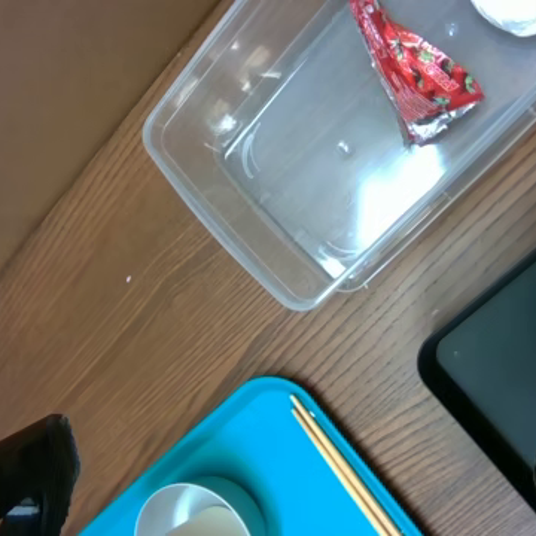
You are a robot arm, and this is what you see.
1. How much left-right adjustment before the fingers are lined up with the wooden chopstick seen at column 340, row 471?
1.1 inches to the right
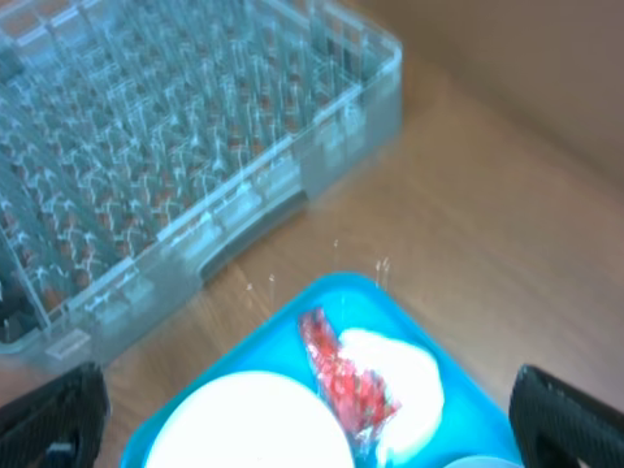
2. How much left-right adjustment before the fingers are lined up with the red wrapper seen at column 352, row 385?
1.6 inches to the right
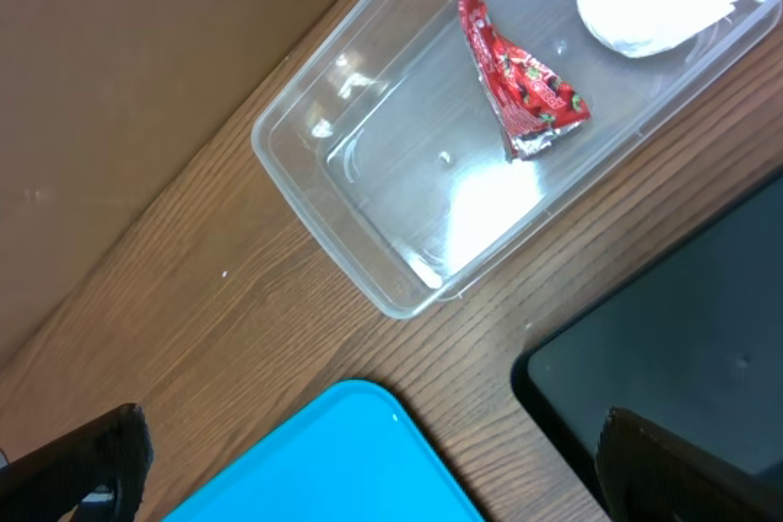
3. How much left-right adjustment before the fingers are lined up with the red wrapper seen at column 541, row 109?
4.9 inches to the right
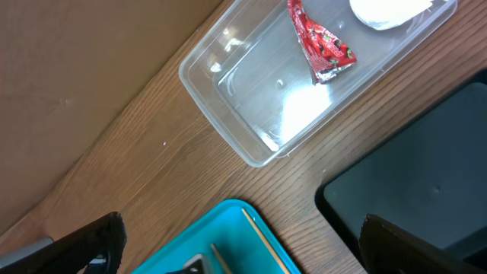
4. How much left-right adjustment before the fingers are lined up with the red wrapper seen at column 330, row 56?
5.0 inches to the right
